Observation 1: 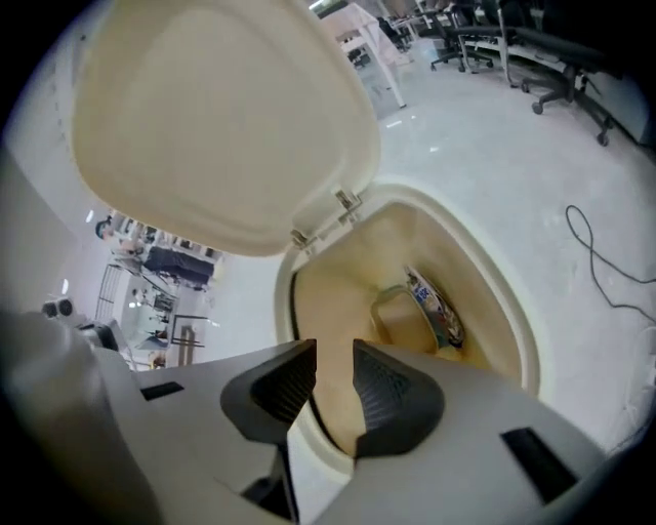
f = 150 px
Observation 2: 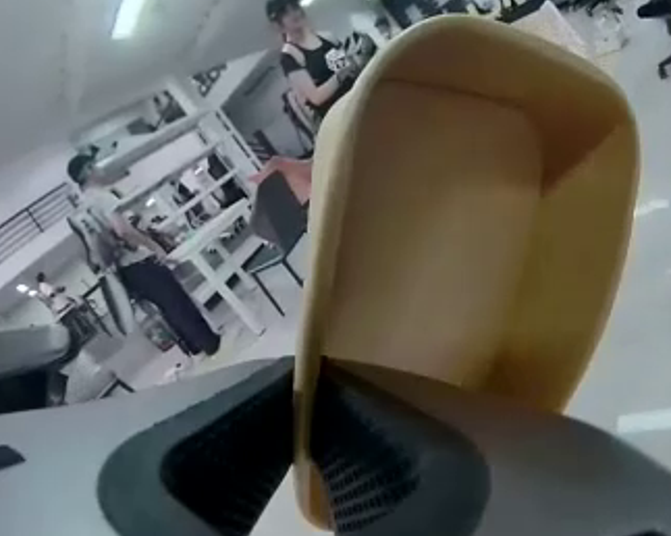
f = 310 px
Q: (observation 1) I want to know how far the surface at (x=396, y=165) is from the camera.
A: 23.6 inches
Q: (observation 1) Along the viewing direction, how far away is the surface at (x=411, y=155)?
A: 22.3 inches
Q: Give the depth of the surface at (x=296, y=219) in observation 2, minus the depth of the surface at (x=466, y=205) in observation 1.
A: 53.6 inches
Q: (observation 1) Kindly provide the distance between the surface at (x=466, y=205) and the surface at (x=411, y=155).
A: 14.3 inches
